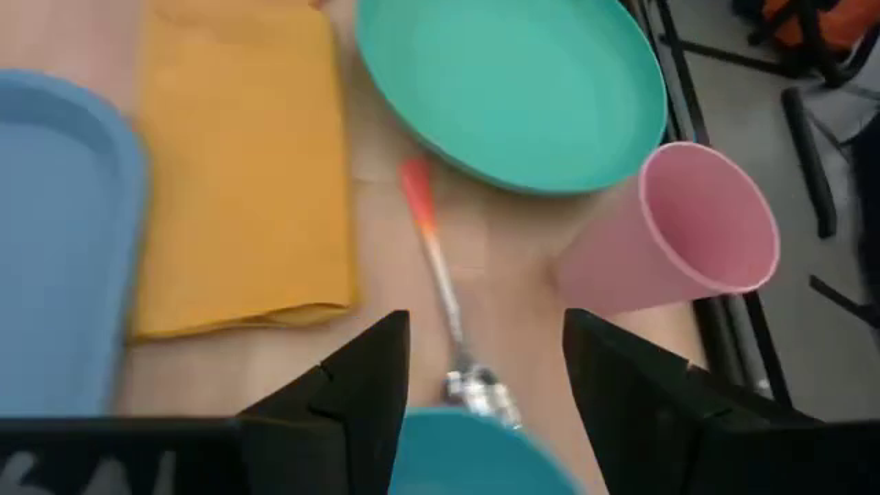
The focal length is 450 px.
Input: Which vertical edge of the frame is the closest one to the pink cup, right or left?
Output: Right
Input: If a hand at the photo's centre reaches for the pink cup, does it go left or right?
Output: Right
